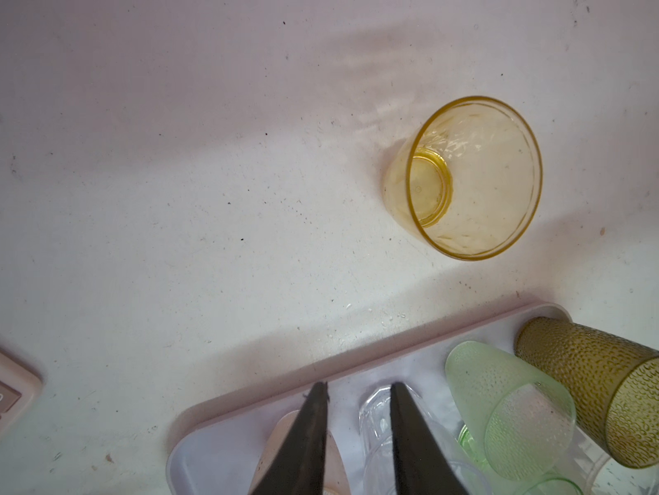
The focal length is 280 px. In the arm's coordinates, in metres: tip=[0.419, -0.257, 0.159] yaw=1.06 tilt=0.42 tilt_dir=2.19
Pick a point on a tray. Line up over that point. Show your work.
Tray: pixel (212, 461)
Spot straight below the gripper: (323, 292)
Gap right in the image: about -0.095 m
Gap up in the image: about -0.130 m
Image right, in the arm's axes = (cos(yaw), sin(yaw)) = (cos(1.06), sin(1.06)) = (0.489, 0.872)
Image up, in the arm's axes = (-sin(yaw), cos(yaw)) = (-0.872, 0.489)
Move = gap right * image right + gap up * image up = -0.095 * (0.489, 0.872) + (-0.130) * (-0.872, 0.489) = (0.067, -0.146) m
Goal = tip + move = (0.419, -0.257) + (0.067, -0.146) = (0.486, -0.403) m
Length of the move = sqrt(0.067^2 + (-0.146)^2) = 0.161 m
Already lined up (within 0.02 m)? 0.161 >= 0.02, so no
